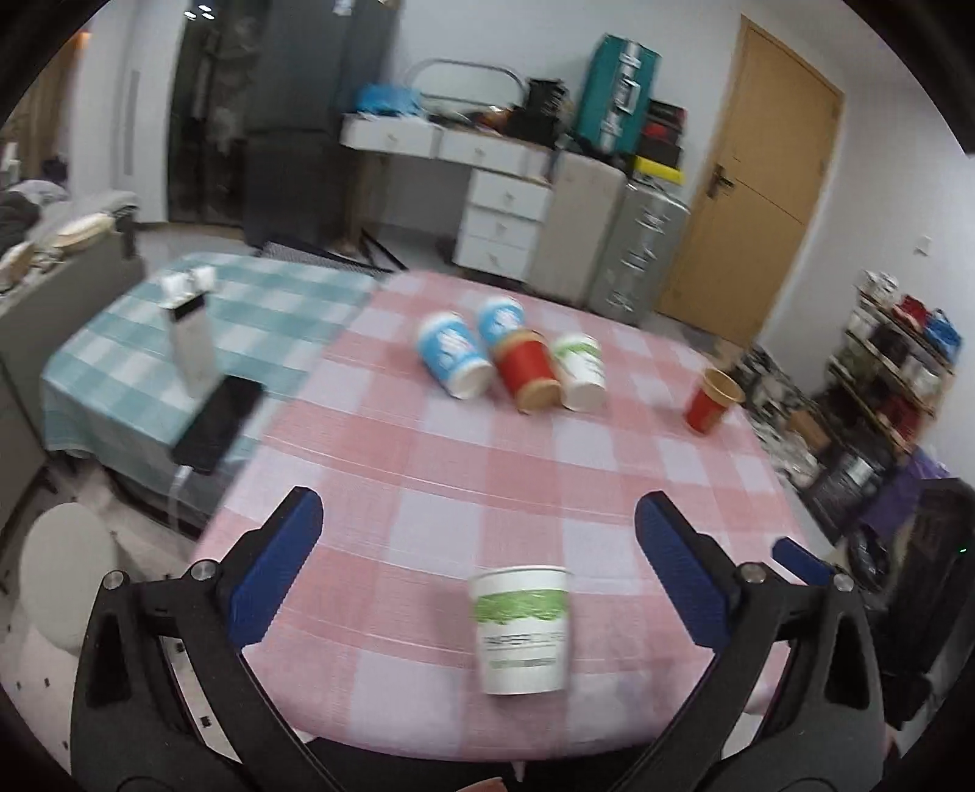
Q1. Does the width of the blue cup @ [448, 348] exceed 4 cm?
A1. yes

Q2. Can you estimate how long the blue cup @ [448, 348] is (cm)?
A2. About 11.1 cm, I think.

Q3. Tell me how far it is between the red cup @ [719, 392] and the white-and-green paper cup @ [519, 603]. Give it in cm.
A3. My estimate is 41.5 cm.

